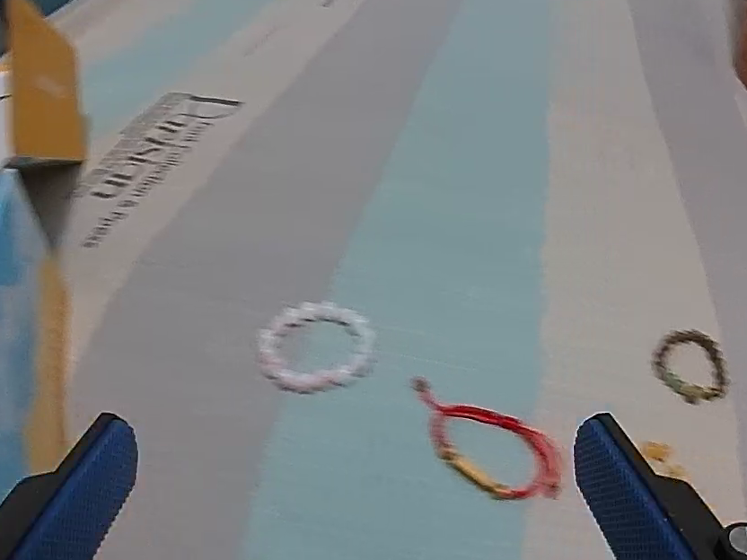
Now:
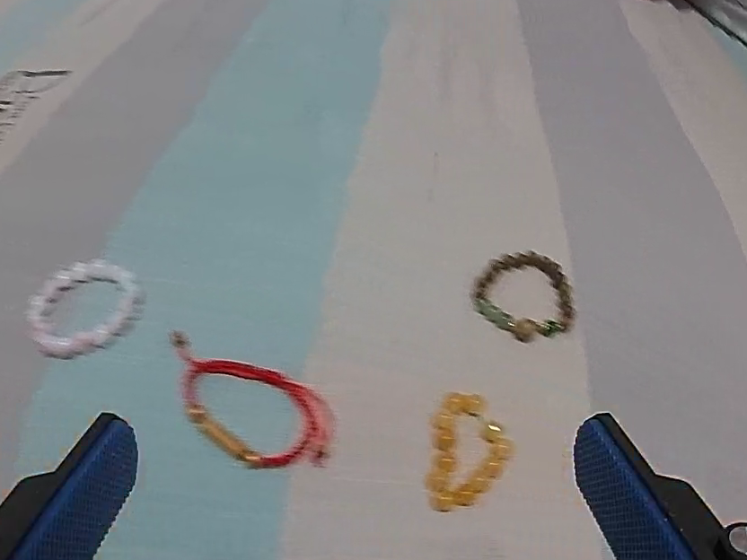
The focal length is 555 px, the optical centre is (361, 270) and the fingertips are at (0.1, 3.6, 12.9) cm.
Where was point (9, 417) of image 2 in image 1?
[249, 448]
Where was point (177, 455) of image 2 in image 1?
[429, 488]
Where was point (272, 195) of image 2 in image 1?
[480, 259]
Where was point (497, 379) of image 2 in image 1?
[677, 432]
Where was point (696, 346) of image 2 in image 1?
out of view
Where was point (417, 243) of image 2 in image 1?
[608, 315]
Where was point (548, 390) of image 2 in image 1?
[713, 444]
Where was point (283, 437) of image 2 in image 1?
[523, 474]
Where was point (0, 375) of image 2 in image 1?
[231, 405]
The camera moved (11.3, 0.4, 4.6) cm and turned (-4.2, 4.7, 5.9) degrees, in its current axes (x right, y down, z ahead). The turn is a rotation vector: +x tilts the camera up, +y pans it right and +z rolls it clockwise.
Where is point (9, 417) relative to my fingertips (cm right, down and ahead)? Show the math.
Match in image 1: (249, 448)
Lens distortion: too large to triangulate
Depth by eye ≈ 25.4 cm
Right of the camera ≈ -19.5 cm
Down from the camera ≈ 8.1 cm
Offset = (right, down, depth) - fingertips = (-19.5, 8.1, 25.4) - (0.1, 3.6, 12.9) = (-19.6, 4.5, 12.5) cm
Between the fingers? no
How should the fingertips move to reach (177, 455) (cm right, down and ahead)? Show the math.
Match in image 1: (429, 488)
Lens distortion: too large to triangulate
Depth by eye ≈ 24.8 cm
Right of the camera ≈ -9.0 cm
Down from the camera ≈ 9.0 cm
Offset = (right, down, depth) - fingertips = (-9.0, 9.0, 24.8) - (0.1, 3.6, 12.9) = (-9.1, 5.4, 11.9) cm
Between the fingers? no
